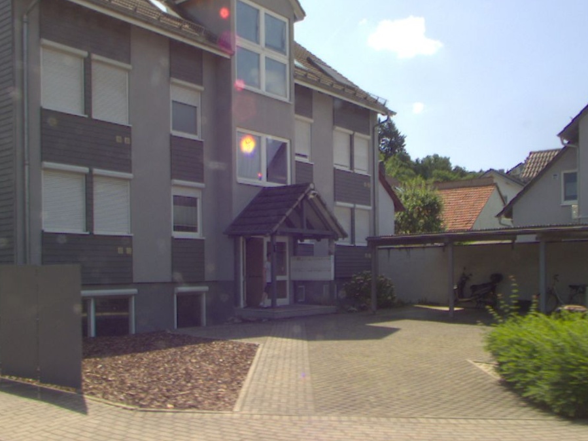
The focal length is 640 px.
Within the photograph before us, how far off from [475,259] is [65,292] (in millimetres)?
17835

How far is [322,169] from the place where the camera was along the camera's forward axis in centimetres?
2271

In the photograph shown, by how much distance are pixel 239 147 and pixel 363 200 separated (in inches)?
302

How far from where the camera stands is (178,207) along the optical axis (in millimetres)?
17462

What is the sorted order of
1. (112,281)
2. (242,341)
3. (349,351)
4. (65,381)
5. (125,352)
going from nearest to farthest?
1. (65,381)
2. (125,352)
3. (349,351)
4. (242,341)
5. (112,281)

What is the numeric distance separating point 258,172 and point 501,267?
9.29m

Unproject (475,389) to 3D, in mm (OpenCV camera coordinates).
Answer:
(2327, 2087, 8171)

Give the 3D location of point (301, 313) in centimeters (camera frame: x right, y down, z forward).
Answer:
(21, 248, 1783)

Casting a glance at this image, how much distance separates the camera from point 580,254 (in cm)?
2069

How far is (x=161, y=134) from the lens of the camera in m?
17.0

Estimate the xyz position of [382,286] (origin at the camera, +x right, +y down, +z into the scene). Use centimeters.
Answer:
(306, 220, 2213)

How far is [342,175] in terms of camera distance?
77.7ft

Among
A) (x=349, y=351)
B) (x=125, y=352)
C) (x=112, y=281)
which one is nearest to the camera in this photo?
(x=125, y=352)

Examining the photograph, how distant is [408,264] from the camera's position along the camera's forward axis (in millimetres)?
24424

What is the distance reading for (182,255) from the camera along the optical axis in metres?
17.2

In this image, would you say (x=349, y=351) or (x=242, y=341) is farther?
(x=242, y=341)

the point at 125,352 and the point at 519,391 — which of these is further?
the point at 125,352

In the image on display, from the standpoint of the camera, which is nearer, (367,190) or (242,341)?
(242,341)

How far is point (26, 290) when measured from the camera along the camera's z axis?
8040 millimetres

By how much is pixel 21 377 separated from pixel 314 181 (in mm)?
15221

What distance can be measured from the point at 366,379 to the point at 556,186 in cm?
2204

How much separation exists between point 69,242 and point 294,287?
25.5 feet

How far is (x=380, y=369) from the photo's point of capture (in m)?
9.51
